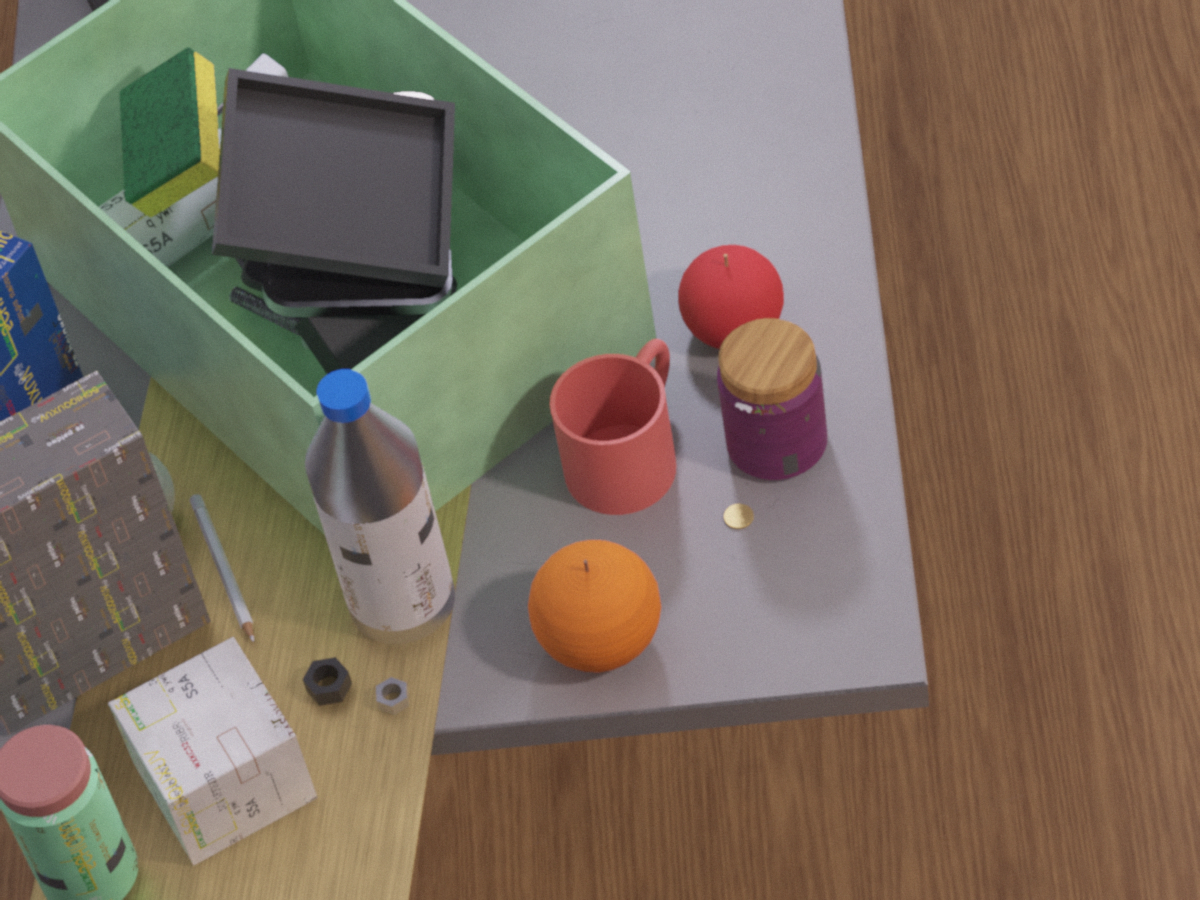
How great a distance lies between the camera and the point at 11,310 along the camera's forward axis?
208.1 centimetres

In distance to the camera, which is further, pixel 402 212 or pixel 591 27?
pixel 591 27

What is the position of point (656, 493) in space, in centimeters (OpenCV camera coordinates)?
(3.7, 2.8, 210.5)

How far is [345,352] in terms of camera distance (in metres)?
2.087

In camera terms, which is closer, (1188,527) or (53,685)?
(53,685)

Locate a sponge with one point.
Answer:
[169,132]

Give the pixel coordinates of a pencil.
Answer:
[222,564]

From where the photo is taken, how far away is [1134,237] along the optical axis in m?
3.169

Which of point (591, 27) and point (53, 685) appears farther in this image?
point (591, 27)

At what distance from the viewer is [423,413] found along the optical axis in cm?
205.3

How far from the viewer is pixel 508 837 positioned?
283.7 cm

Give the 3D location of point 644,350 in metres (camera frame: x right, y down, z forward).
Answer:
(0.029, -0.064, 2.103)

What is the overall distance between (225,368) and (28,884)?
3.100 ft

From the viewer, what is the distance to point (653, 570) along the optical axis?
2079 millimetres

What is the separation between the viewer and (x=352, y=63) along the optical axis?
2306mm

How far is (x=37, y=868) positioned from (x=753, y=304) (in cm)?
59.2

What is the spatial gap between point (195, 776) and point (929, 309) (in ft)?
4.506

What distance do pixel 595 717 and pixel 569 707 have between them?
1.8 cm

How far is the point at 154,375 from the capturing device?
221.5 centimetres
